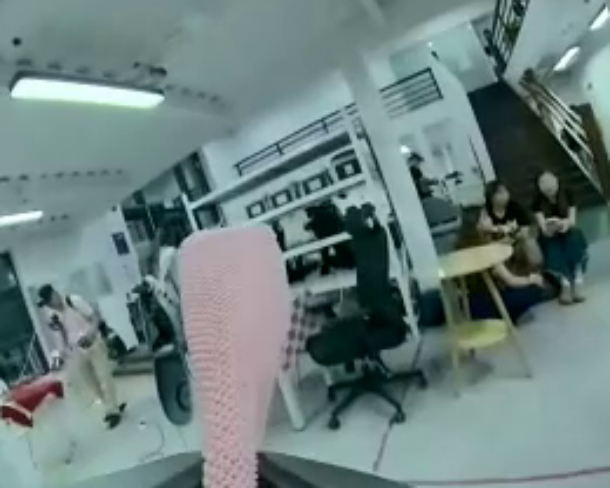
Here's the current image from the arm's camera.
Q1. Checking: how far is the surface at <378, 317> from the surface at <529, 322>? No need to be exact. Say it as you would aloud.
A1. one hundred thirty-eight centimetres

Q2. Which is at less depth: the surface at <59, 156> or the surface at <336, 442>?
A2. the surface at <336, 442>

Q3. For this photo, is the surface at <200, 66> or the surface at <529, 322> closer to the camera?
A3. the surface at <529, 322>

